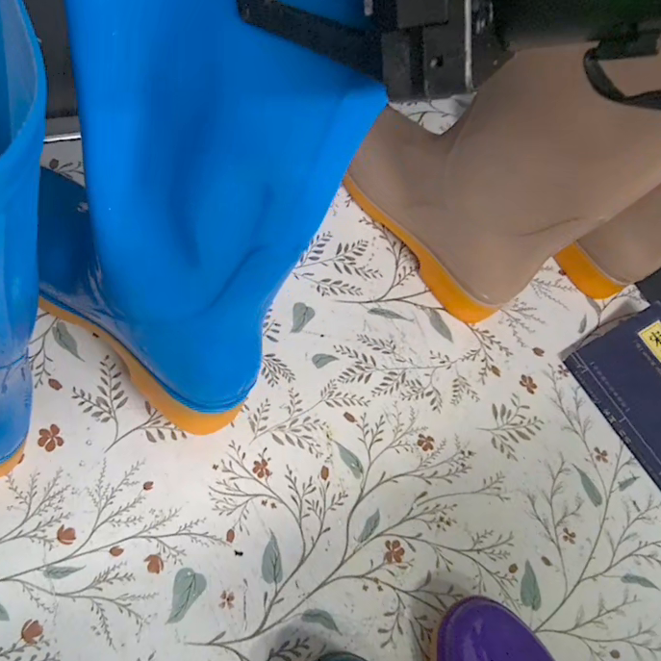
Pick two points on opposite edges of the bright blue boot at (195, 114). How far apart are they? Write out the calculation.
True size ≈ 13.0 cm
Endpoints: (81, 113), (375, 117)
Size in the image = √((375 − 81)² + (117 − 113)²) = 294 px
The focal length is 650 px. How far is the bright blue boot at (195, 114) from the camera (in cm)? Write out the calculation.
Distance from the camera = focal length × true size ÷ size in the image = 650 × 13.0 ÷ 294 = 28.7 cm
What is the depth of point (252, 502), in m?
0.434
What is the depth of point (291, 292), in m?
0.530
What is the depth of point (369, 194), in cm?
59.2
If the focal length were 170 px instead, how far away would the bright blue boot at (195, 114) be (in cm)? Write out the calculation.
Distance from the camera = focal length × true size ÷ size in the image = 170 × 13.0 ÷ 294 = 7.5 cm
